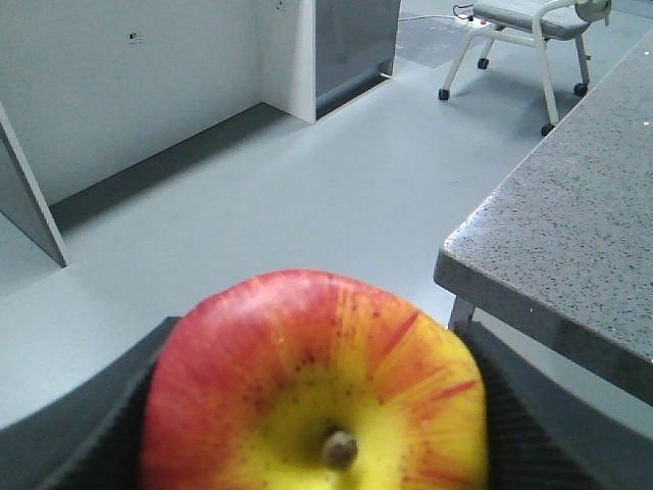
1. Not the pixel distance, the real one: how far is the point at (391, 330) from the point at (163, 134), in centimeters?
208.3 cm
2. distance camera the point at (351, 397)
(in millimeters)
90 mm
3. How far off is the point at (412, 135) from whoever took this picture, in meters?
2.181 m
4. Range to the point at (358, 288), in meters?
0.099 m
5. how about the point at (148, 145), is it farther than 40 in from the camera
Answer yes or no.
yes
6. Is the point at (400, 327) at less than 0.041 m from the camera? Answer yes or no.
no
